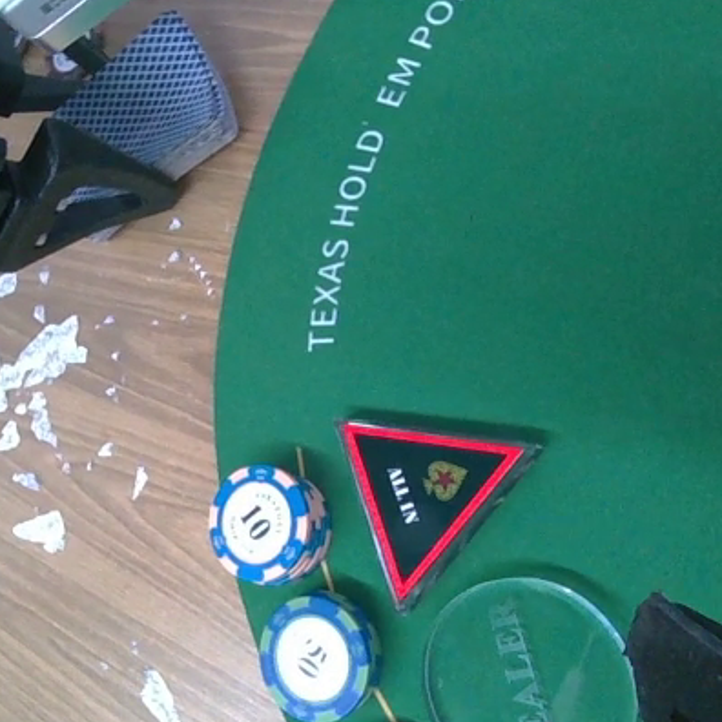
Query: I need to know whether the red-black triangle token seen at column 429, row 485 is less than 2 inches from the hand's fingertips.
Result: Nope
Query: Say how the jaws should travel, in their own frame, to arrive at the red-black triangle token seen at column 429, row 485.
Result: 1.7 inches to the right, then 2.0 inches down, then 4.6 inches forward
